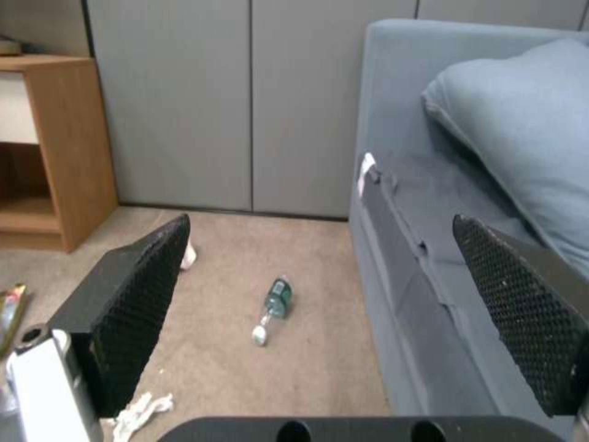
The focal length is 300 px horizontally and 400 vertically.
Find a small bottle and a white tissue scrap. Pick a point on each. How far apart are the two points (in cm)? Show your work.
Small bottle: pixel (279, 298), depth: about 77.9 cm
White tissue scrap: pixel (369, 161), depth: about 79.8 cm
Offset in the image plane: about 35.9 cm
Depth offset = 79.8 - 77.9 = 1.9 cm
Total distance = sqrt(offset in the image plane^2 + depth offset^2) = sqrt(35.9^2 + 1.9^2) = 36.0 cm
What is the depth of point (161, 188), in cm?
123.9
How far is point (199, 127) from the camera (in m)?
1.148
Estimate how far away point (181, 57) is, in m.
1.066
